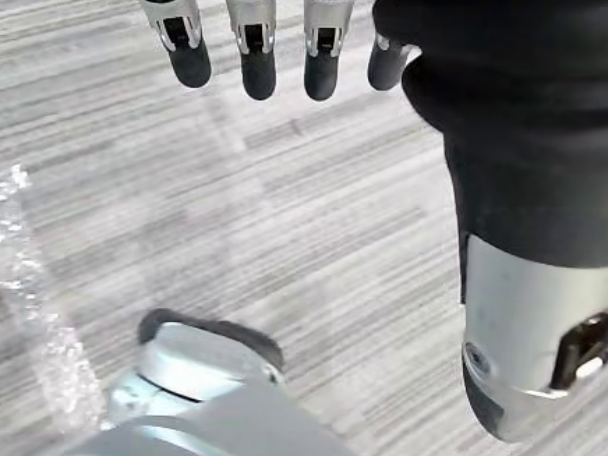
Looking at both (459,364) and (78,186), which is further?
(459,364)

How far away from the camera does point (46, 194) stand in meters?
0.490

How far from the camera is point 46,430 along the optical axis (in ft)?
1.610

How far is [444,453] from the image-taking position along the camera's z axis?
0.644 metres

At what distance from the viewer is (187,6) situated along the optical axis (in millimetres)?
134

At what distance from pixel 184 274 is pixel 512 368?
492 millimetres

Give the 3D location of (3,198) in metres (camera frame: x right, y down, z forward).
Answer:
(-0.344, -0.034, 0.478)

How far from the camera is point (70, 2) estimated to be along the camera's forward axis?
49.8cm

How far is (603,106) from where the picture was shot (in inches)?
2.01

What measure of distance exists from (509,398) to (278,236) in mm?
494

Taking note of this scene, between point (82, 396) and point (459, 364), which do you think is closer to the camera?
point (82, 396)

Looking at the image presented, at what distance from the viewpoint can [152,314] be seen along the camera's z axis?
52.4 centimetres

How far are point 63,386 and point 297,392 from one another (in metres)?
0.284

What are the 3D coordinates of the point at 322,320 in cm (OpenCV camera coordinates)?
(2.6, 12.7, 59.6)

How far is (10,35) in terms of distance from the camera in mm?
480

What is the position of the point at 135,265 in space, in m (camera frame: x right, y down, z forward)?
(-0.206, 0.046, 0.520)

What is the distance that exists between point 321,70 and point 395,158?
47.7cm

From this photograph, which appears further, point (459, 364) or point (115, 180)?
point (459, 364)

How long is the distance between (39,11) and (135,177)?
8.99 inches

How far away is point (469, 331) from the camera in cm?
8.8

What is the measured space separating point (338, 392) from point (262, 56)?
522 millimetres
